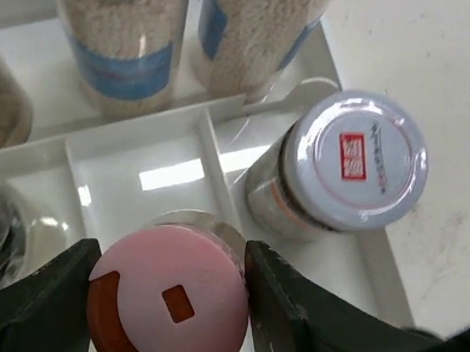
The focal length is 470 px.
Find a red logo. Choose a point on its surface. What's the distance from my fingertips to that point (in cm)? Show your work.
Where the fingertips would meet: at (171, 251), depth ≈ 14.9 cm
Red logo: at (351, 141), depth ≈ 20.0 cm
Ahead = object depth - fingertip depth = 20.0 - 14.9 = 5.1 cm
Right of the fingertips ≈ 7.6 cm
Down from the fingertips ≈ -4.1 cm
Straight-line distance = sqrt(ahead^2 + right^2 + down^2) = sqrt(5.1^2 + 7.6^2 + (-4.1)^2) = 10.0 cm
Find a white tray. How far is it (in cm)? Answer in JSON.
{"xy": [180, 157], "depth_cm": 29.1}
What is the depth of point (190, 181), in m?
0.290
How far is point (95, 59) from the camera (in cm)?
21.1
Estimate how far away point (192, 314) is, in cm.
12.7
